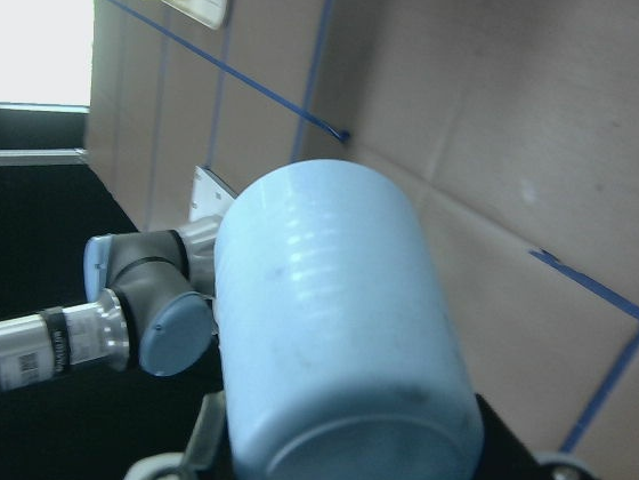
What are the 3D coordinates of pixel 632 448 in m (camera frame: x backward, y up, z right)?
(-0.457, -0.177, 0.267)

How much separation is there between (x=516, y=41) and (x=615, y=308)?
254 mm

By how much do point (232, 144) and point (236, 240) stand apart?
2.618 ft

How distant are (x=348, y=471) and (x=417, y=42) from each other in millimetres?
543

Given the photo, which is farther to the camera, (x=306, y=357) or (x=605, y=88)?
(x=605, y=88)

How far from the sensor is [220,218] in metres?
0.944

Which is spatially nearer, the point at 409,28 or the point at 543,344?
the point at 543,344

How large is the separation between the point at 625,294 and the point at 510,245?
0.110 meters

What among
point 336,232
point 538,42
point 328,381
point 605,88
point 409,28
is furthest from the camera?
point 409,28

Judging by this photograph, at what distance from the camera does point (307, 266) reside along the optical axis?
0.125 meters

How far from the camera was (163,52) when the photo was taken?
3.533 ft

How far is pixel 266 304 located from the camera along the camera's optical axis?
0.400 feet

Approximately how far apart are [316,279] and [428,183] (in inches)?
19.28

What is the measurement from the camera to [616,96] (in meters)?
0.429

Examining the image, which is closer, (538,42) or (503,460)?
(503,460)

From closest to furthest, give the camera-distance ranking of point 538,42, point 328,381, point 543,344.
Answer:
point 328,381 < point 538,42 < point 543,344

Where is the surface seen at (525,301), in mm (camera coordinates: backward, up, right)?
(-518, -59, 200)

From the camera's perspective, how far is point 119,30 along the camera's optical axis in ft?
4.131

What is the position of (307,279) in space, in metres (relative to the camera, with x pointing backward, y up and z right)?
(-0.123, -0.009, -0.003)

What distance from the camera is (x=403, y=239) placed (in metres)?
0.139

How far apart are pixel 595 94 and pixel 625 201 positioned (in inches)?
3.67

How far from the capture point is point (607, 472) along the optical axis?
47.7cm

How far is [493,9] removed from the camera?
50.2cm
